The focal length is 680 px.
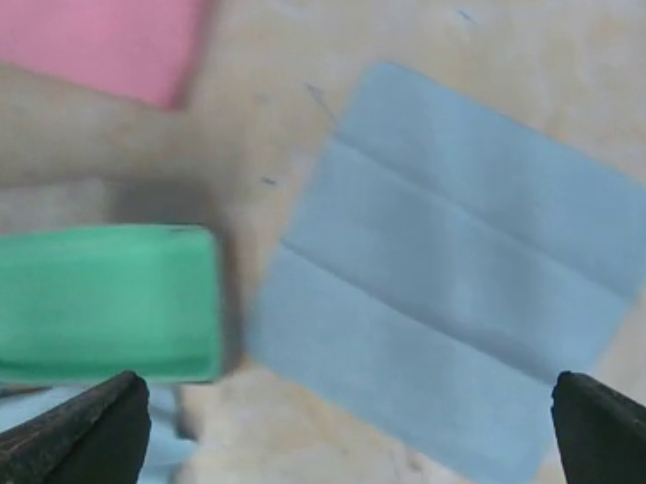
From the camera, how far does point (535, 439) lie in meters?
0.26

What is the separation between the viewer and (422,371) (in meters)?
0.27

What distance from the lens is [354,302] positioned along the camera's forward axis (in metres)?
0.28

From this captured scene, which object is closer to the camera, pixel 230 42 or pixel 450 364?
pixel 450 364

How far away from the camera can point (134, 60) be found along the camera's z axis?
0.974 ft

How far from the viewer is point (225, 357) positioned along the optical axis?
28.7cm

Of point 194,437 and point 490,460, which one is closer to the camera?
point 490,460

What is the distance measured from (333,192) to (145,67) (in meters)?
0.10

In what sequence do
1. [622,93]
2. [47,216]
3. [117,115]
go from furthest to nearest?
[117,115] > [622,93] > [47,216]

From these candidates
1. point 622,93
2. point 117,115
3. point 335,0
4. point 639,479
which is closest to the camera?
point 639,479

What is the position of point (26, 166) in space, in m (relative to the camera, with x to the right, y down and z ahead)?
(-0.138, -0.035, 0.331)

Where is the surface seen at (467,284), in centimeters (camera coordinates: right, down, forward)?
(5.7, 1.7, 26.6)

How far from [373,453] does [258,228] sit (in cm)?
10.6

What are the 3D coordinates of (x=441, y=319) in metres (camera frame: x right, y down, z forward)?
(0.047, 0.031, 0.269)

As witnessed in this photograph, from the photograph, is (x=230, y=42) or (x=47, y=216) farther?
(x=230, y=42)

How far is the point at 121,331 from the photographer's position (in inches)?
12.25

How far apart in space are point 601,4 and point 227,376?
0.695 feet

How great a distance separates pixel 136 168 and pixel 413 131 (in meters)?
0.13

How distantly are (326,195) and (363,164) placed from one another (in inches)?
0.78

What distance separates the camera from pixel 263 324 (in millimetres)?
293

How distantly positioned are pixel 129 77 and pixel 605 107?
194mm

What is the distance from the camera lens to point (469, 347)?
0.27 metres

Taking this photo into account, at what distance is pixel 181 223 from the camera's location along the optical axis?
1.004ft
